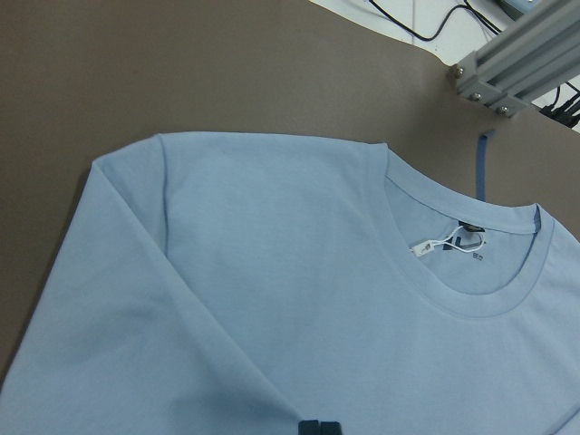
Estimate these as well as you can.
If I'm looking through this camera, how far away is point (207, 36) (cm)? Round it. around 28cm
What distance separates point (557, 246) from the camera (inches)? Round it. around 14in
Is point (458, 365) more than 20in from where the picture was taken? no
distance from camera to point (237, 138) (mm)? around 266mm
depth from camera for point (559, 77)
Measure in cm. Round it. around 33cm
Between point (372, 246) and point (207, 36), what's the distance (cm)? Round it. around 18cm
